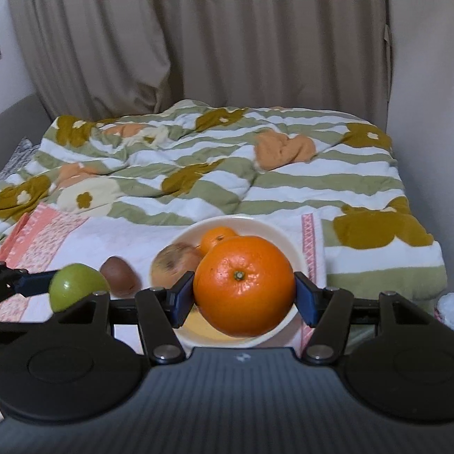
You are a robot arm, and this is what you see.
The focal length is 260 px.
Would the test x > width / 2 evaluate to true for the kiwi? no
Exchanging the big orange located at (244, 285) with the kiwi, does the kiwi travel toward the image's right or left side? right
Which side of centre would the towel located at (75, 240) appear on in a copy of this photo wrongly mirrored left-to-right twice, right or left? left
